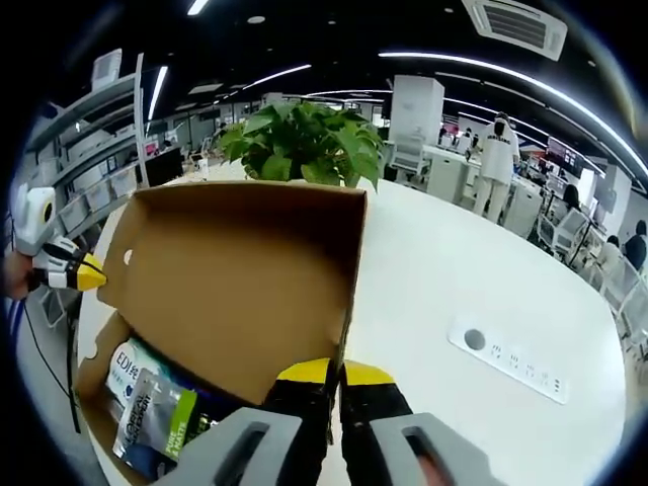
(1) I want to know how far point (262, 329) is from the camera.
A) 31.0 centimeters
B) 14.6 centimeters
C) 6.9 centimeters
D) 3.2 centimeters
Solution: B)
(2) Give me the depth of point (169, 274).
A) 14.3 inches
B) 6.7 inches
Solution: B)
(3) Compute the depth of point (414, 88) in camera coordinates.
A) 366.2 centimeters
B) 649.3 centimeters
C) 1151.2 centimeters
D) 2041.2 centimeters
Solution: A)
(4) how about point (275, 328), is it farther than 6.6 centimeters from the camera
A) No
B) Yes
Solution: B)
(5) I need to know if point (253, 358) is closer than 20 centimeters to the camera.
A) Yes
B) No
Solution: A)
